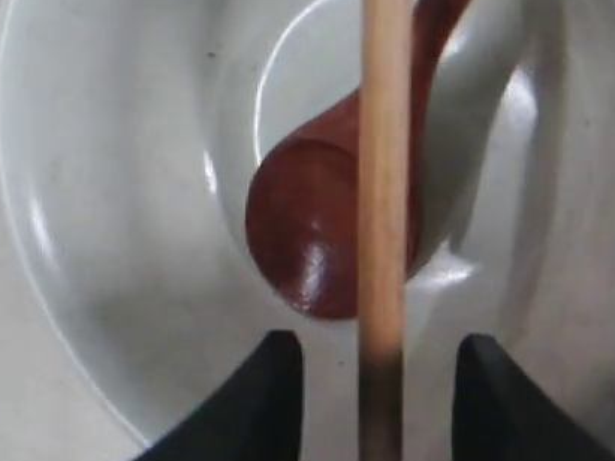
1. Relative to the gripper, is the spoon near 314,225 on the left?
Yes
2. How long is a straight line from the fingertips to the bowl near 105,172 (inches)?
3.0 in
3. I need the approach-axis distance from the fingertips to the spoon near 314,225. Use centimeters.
3.9 cm
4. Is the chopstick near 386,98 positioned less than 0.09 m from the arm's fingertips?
Yes
